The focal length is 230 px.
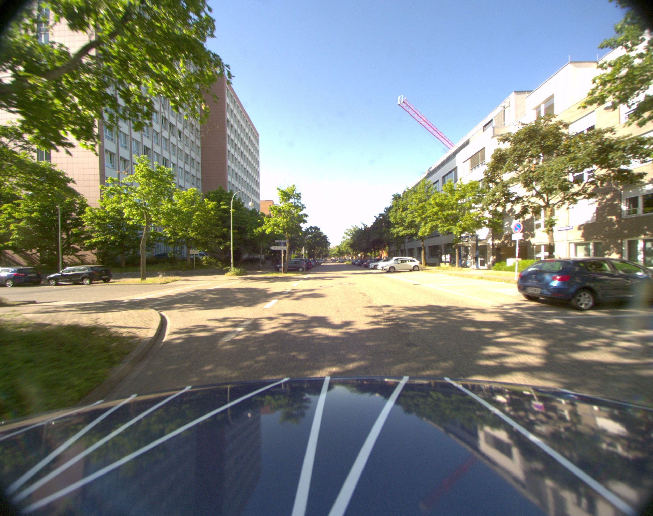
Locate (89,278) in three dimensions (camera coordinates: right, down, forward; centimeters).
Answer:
(-1790, 154, 1762)

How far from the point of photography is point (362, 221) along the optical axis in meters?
60.2

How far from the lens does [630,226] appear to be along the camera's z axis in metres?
13.5

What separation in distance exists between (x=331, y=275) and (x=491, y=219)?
1576cm

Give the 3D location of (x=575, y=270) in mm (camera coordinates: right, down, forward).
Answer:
(6902, 351, 6356)

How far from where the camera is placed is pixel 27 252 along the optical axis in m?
21.7

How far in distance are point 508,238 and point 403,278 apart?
13.4 meters

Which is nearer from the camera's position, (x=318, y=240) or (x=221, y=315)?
(x=221, y=315)

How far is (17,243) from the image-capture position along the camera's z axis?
20263 mm

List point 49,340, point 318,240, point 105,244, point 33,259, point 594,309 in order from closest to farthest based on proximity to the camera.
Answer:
point 49,340 < point 594,309 < point 105,244 < point 33,259 < point 318,240

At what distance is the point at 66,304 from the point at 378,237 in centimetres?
4185

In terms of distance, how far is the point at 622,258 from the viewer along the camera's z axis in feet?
46.1

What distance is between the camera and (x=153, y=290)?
45.9 ft

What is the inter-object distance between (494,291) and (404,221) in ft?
74.8

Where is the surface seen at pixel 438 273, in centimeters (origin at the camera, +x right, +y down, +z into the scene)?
(1025, 142, 2100)

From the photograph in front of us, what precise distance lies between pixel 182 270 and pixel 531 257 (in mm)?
32873

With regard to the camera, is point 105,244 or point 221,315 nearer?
point 221,315

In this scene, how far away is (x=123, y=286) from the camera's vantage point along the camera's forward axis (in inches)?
661

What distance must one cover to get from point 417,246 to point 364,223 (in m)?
17.1

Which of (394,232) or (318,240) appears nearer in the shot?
(394,232)

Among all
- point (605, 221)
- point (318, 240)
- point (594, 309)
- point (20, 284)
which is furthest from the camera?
point (318, 240)

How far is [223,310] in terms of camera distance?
7.87 metres

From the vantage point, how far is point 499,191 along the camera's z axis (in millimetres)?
13607
